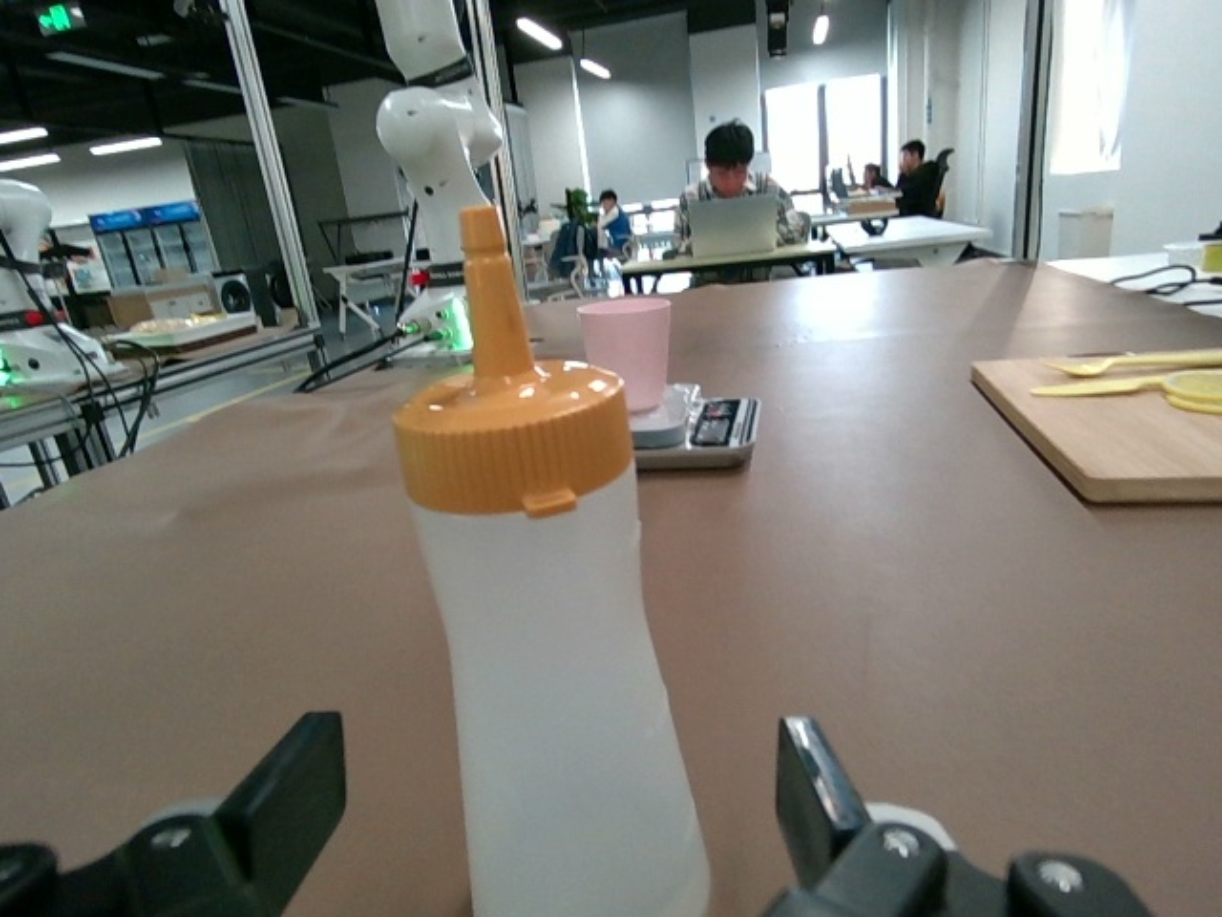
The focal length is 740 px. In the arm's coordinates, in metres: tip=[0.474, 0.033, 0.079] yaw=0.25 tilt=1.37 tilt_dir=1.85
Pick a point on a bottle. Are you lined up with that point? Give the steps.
Bottle: pixel (545, 648)
Where the gripper would land if lowered straight down: (567, 730)
Error right in the picture ≈ 0.000 m
Error up in the picture ≈ -0.009 m, after correcting for the viewing angle (in raw pixels, the point is above the landing spot)
Picture right, in the arm's axes = (cos(yaw), sin(yaw)) = (cos(0.25), sin(0.25)) = (0.969, 0.247)
Picture up, in the arm's axes = (-sin(yaw), cos(yaw)) = (-0.247, 0.969)
Move = error right * picture right + error up * picture up = 0.000 * (0.969, 0.247) + (-0.009) * (-0.247, 0.969) = (0.002, -0.009) m
Target = tip + move = (0.474, 0.033) + (0.002, -0.009) = (0.476, 0.024) m
Distance to move = sqrt(0.002^2 + (-0.009)^2) = 0.009 m
Lined up (within 0.02 m)? 0.009 < 0.02, so yes
